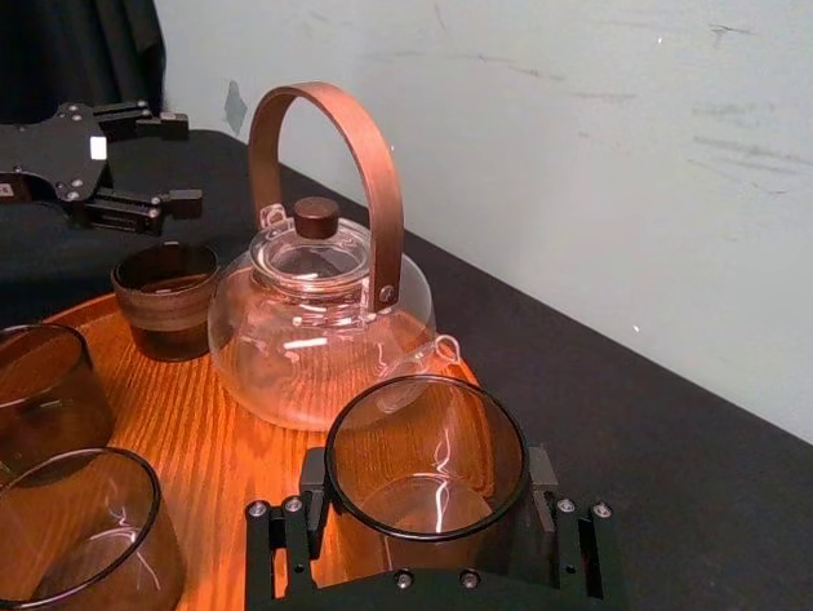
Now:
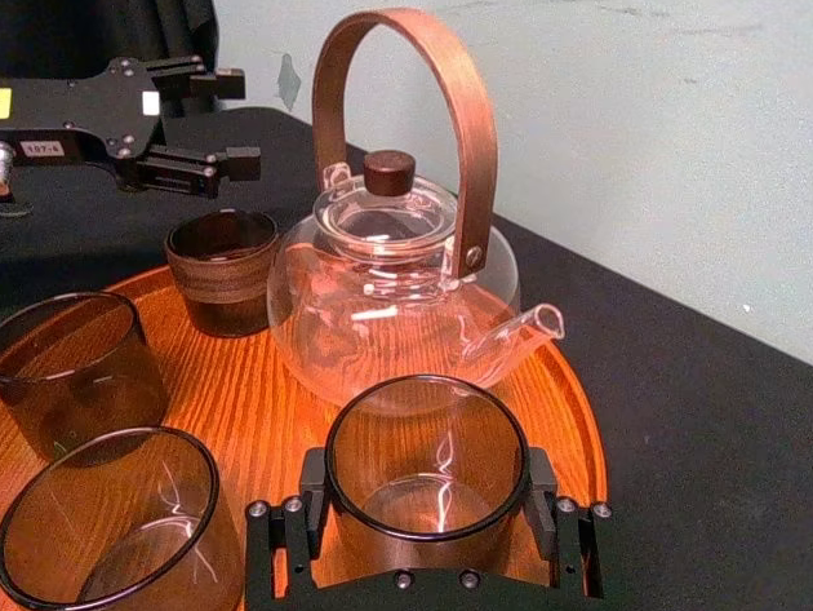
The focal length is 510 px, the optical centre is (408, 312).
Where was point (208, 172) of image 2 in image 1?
[153, 213]
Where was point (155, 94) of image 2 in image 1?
[102, 139]
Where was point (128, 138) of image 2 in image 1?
[76, 182]
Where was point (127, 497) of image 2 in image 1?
[75, 512]
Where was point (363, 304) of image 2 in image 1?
[294, 333]
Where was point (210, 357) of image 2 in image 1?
[155, 380]
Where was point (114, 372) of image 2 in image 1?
[62, 397]
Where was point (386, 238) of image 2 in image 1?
[314, 276]
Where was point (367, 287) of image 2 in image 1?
[296, 320]
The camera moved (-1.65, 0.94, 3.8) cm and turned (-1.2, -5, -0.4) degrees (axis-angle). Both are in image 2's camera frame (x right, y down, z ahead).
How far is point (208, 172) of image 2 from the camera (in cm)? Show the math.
Match in image 1: (153, 213)
Lens distortion: small
With the camera's turn undone = (153, 213) rotated by (1.2, 5, 0.4) degrees = (206, 204)
Parallax in y = 204 − 172 = 32 px
Pixels from centre = 204 − 312 = -108 px
Depth = (focal length × move down − pixels from centre × move ahead) / parallax = (510 × 0.94 − (-108) × 3.8) / 32 = (479.4 − (-410.4)) / 32 = 889.8 / 32 = 27.8 cm
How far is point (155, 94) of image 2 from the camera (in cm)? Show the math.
Match in image 1: (102, 139)
Lens distortion: small
With the camera's turn undone = (102, 139) rotated by (1.2, 5, 0.4) degrees = (159, 133)
Parallax in y = 133 − 94 = 39 px
Pixels from centre = 133 − 312 = -179 px
Depth = (focal length × move down − pixels from centre × move ahead) / parallax = (510 × 0.94 − (-179) × 3.8) / 39 = (479.4 − (-680.2)) / 39 = 1159.6 / 39 = 29.7 cm
